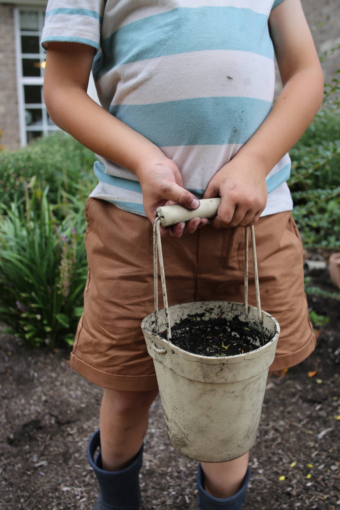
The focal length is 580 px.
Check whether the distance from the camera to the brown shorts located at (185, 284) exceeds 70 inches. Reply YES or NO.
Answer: NO
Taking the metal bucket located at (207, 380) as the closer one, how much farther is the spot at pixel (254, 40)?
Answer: Around 4.4 inches deeper.
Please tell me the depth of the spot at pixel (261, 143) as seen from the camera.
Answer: Its depth is about 28.7 inches.
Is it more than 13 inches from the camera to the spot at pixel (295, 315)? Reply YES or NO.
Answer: YES
